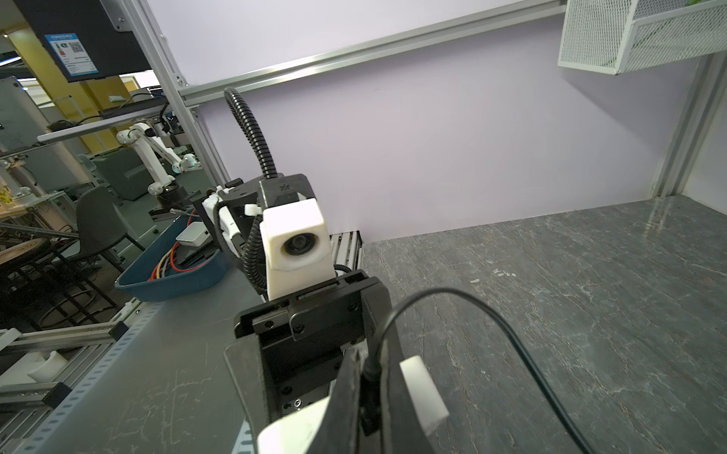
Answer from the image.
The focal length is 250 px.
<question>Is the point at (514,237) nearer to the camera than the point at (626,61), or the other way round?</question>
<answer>the point at (626,61)</answer>
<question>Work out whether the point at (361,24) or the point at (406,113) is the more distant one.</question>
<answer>the point at (406,113)</answer>
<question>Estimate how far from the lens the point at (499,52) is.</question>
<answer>19.1 inches</answer>
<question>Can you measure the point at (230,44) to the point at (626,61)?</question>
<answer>25.5 inches</answer>
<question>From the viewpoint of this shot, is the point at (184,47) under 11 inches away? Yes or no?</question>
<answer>no</answer>
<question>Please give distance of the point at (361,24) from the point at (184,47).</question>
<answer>13.9 inches</answer>
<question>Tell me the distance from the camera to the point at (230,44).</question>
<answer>19.5 inches</answer>
